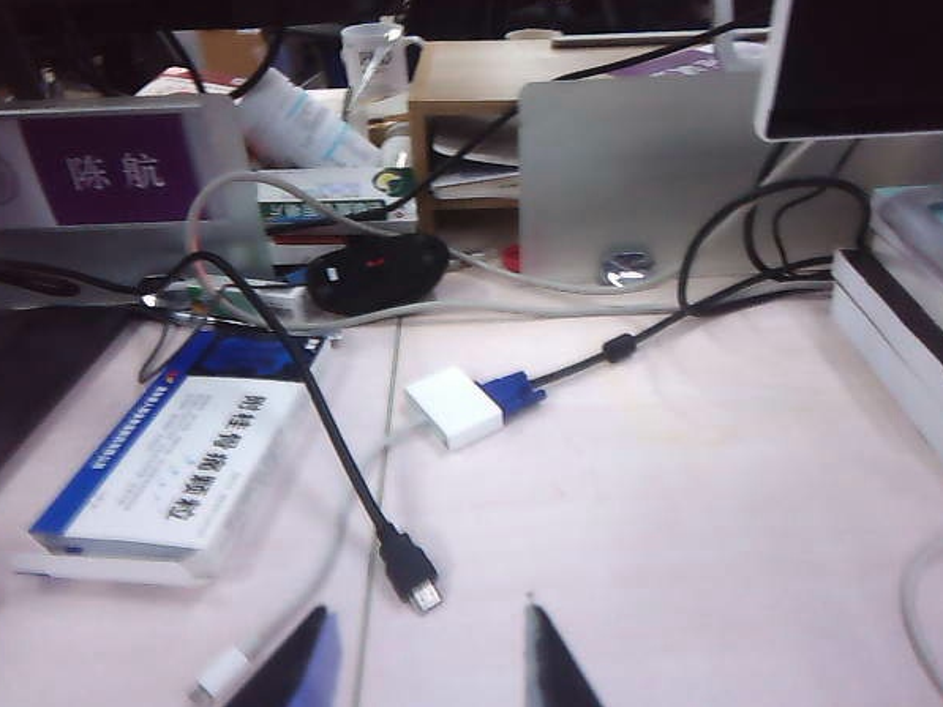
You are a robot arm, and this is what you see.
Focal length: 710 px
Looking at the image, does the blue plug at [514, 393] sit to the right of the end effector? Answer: yes
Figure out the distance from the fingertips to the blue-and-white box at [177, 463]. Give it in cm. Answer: 35.2
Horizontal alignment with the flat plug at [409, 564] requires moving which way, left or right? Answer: left
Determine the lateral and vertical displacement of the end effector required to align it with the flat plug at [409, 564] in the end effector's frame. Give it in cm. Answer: left by 3.6 / down by 18.7
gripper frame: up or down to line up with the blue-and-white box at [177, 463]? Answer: down
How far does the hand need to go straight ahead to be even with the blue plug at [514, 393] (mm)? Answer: 320
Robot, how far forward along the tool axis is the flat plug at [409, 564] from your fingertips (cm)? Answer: 18.8
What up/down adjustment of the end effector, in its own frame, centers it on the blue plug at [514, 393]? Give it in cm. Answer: down by 17.4
